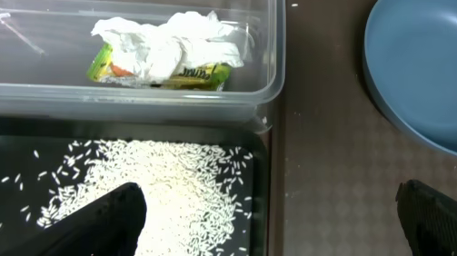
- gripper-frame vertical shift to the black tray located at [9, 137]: 8.3 centimetres down
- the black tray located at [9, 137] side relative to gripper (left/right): Left
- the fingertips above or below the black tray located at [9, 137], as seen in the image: Below
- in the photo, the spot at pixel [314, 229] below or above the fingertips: Below
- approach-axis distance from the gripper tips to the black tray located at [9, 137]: 15.2 centimetres
